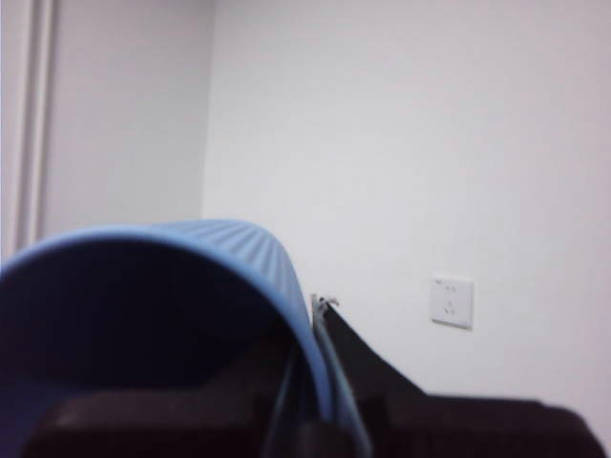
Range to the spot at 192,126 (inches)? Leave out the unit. 59.0
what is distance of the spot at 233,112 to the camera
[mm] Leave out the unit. 1423
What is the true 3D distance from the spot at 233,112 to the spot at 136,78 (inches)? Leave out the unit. 12.3
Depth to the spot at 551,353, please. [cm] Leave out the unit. 76.1
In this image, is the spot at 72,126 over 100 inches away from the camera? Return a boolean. false
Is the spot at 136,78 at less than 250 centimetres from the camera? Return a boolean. true
